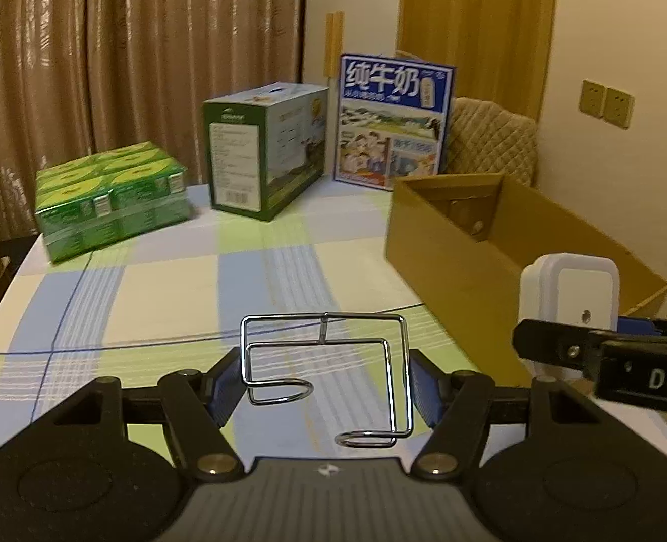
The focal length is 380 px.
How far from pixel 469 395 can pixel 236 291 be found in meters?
0.422

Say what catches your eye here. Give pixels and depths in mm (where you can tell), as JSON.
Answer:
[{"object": "blue milk box", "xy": [396, 120], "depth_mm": 688}, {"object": "open cardboard box", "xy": [444, 246], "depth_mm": 406}, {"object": "padded chair", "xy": [494, 138], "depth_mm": 846}, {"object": "green-white carton", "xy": [267, 145], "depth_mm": 559}, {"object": "bent chrome wire holder", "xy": [333, 372]}, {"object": "green drink pack", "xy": [111, 201], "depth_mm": 506}]

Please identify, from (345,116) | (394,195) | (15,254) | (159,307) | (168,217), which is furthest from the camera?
(15,254)

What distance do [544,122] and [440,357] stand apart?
89.1 cm

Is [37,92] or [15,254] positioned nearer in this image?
[37,92]

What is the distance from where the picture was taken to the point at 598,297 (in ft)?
0.536

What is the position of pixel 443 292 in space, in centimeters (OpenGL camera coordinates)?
(12.9, -2.6, -42.8)

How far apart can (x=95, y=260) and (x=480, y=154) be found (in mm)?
863

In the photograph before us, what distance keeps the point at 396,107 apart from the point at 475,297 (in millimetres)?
458

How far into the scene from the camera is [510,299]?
318 millimetres

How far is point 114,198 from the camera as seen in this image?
0.507m

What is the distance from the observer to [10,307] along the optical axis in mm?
392

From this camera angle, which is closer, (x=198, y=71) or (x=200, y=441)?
(x=200, y=441)

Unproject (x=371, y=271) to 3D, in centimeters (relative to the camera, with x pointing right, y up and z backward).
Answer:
(5.4, -0.1, -53.4)

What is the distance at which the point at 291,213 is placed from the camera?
2.183ft

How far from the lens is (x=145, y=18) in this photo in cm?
108.5

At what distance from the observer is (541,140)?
948 millimetres

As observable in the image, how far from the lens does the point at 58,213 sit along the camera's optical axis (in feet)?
1.480
